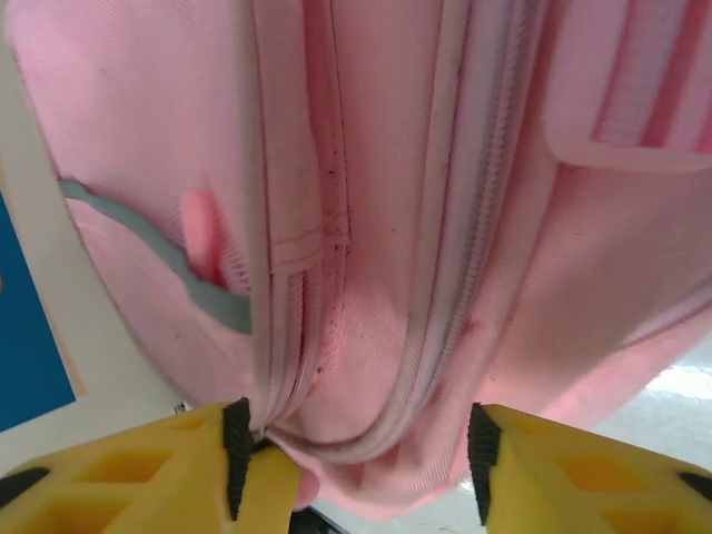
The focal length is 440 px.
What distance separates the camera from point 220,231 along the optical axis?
11.8 cm

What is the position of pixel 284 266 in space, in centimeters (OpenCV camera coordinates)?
(-1.6, 0.0, 9.8)

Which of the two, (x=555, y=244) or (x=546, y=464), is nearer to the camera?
(x=546, y=464)

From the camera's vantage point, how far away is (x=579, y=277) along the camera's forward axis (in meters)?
0.088

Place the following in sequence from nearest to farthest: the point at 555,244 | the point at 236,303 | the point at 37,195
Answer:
the point at 555,244, the point at 236,303, the point at 37,195

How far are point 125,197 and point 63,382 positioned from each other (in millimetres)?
589

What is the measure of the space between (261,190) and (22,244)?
0.657 metres

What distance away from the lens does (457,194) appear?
0.081 m

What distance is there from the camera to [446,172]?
80mm

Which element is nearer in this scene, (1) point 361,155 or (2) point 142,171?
(1) point 361,155

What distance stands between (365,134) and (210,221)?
52mm

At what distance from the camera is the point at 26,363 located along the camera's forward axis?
0.589 m

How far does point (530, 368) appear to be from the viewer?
0.327ft

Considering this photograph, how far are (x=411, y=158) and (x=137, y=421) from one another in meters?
0.739

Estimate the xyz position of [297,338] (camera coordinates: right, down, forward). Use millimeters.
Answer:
(-14, 18, 110)

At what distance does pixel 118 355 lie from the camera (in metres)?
0.662

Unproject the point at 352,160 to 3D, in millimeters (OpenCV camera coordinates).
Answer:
(0, -23, 97)

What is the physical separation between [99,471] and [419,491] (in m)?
0.093

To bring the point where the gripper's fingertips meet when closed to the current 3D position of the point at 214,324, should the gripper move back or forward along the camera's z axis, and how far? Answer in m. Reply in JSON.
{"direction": "forward", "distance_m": 0.038}

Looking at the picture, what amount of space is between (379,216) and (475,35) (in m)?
0.040

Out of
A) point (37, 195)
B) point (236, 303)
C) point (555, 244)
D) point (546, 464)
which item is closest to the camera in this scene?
point (546, 464)

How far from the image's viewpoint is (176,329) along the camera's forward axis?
16.1cm

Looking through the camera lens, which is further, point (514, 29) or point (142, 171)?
point (142, 171)

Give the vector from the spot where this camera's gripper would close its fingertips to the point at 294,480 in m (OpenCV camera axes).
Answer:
(-0.021, 0.037, 0.050)

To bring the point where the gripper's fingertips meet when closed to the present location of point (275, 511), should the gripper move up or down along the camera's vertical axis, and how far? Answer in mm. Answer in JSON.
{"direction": "down", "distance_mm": 41}

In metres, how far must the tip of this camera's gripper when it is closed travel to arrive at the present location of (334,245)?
0.041

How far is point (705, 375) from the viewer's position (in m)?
0.147
